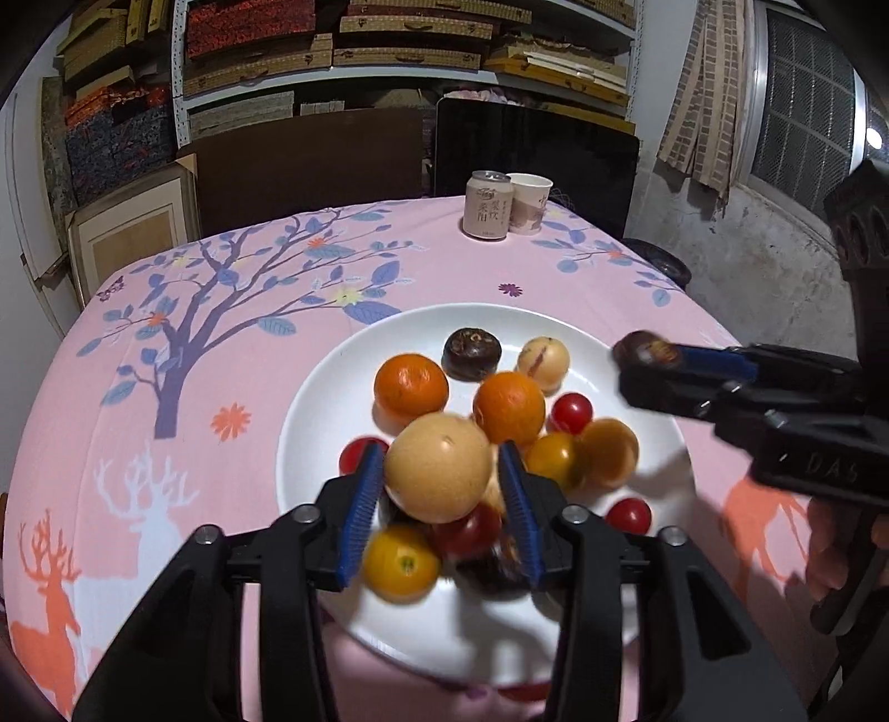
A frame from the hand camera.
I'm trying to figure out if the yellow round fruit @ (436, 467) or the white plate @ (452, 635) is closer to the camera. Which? the yellow round fruit
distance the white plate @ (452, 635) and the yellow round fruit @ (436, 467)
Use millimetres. 98 millimetres
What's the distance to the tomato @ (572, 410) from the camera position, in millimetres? 209 millimetres
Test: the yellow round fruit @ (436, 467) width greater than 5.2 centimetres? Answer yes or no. no
